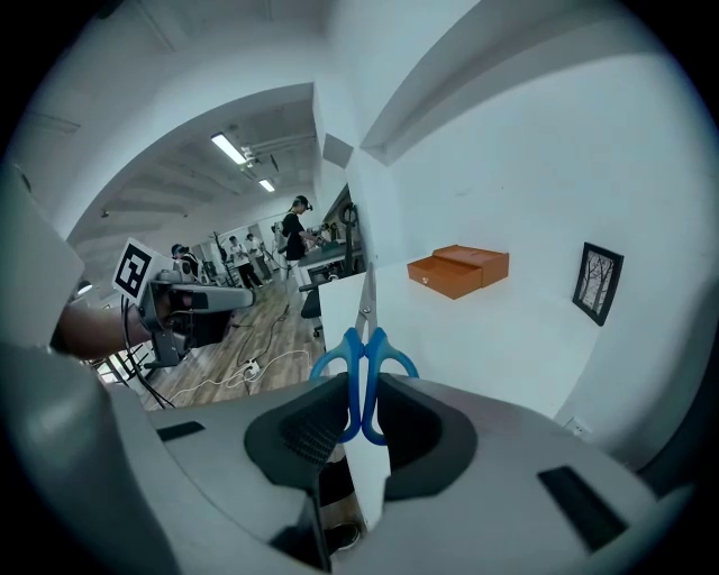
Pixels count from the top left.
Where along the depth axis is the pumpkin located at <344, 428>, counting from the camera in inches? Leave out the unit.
Not in frame

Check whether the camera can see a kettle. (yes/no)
No

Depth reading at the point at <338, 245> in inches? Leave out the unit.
99.3

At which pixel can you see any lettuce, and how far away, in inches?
Not in the image

